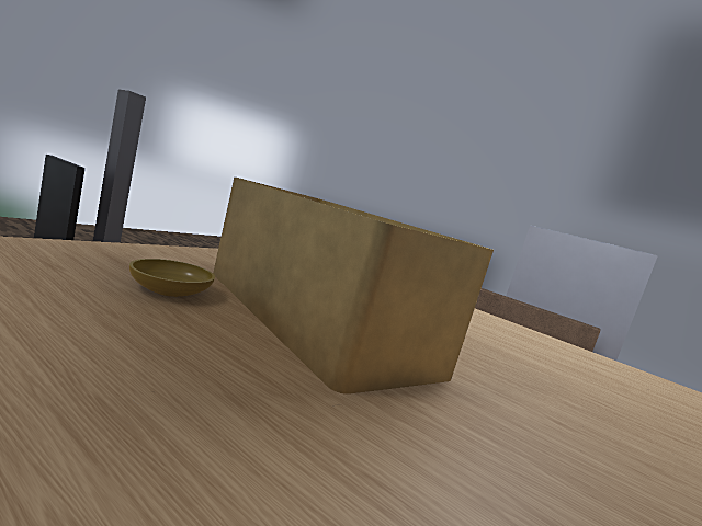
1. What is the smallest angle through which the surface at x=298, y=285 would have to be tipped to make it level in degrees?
90
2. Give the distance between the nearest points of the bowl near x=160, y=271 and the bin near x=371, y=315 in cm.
3.8
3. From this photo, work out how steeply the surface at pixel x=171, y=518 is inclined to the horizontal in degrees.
0
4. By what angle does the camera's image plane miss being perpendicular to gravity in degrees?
81
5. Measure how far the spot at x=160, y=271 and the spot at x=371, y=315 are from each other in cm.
34.8
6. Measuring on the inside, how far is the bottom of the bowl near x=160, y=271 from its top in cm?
2.8
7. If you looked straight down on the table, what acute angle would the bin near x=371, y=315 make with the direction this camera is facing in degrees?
39
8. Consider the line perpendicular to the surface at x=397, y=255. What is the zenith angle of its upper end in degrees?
90
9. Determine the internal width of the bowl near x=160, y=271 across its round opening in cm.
9.9
